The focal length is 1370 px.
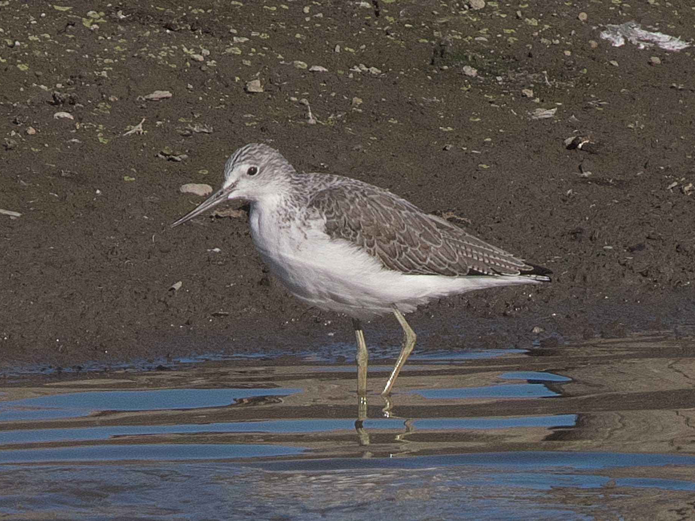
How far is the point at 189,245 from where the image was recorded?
952 cm

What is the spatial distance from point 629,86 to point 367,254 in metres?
5.17

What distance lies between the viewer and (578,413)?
278 inches

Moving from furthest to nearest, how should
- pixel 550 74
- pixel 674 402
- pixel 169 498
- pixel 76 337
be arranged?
pixel 550 74 → pixel 76 337 → pixel 674 402 → pixel 169 498

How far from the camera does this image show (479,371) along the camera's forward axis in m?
8.01

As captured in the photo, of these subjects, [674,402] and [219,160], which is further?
[219,160]

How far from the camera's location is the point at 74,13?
1193 centimetres

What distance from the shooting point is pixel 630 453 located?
21.0 feet

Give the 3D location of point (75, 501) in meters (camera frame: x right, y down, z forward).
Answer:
(-1.17, 1.04, 5.88)

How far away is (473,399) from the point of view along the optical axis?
741cm

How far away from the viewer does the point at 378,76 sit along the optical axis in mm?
11754

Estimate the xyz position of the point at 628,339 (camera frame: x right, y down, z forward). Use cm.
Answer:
(179, 51, 873)

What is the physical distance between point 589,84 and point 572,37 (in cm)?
86

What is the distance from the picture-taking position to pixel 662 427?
22.3 feet

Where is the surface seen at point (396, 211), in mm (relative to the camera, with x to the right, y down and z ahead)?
(291, -294, 8184)

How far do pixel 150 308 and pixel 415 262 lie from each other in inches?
73.7

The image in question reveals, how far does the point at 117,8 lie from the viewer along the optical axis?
12.1 meters

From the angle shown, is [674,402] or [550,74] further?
[550,74]

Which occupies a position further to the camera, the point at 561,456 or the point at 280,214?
the point at 280,214

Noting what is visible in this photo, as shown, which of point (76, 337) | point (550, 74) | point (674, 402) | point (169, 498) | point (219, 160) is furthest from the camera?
point (550, 74)

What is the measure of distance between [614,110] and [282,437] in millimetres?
6017

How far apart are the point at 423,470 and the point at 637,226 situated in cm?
437

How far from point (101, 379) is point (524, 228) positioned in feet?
11.5
